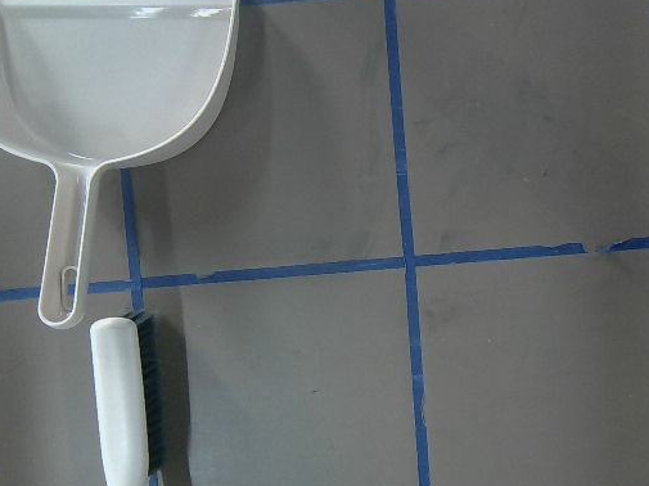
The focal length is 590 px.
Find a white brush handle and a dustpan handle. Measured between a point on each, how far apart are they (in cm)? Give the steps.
White brush handle: pixel (113, 336), depth ≈ 47.6 cm
Dustpan handle: pixel (62, 304), depth ≈ 45.9 cm
Difference in the image plane ≈ 4.1 cm
Depth difference = 47.6 - 45.9 = 1.7 cm
Total distance = √(difference in the image plane² + depth difference²) = √(4.1² + 1.7²) = 4.4 cm
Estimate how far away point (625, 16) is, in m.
0.504
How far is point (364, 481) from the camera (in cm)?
53.2
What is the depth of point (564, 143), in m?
0.511
